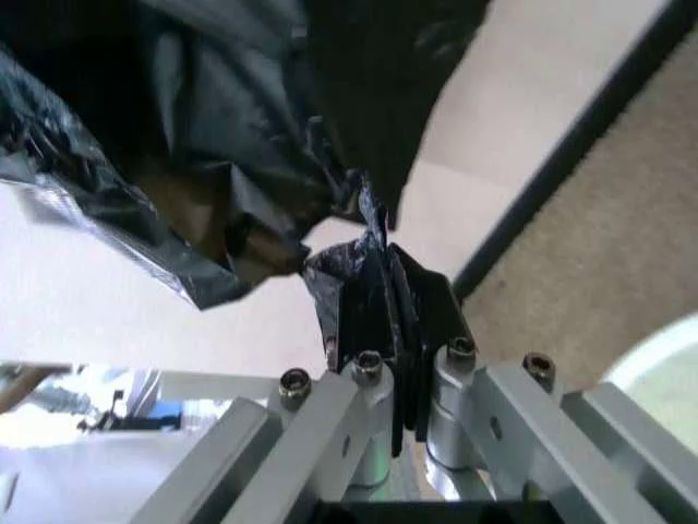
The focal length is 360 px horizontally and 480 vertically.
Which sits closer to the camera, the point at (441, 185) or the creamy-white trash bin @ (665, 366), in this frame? the creamy-white trash bin @ (665, 366)
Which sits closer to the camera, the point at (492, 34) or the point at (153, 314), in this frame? the point at (492, 34)
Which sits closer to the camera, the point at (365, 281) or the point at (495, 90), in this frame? the point at (365, 281)
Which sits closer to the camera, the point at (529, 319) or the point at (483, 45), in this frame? the point at (483, 45)
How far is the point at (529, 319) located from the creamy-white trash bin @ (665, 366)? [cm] around 37.0cm
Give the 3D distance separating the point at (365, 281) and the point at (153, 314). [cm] around 52.5cm
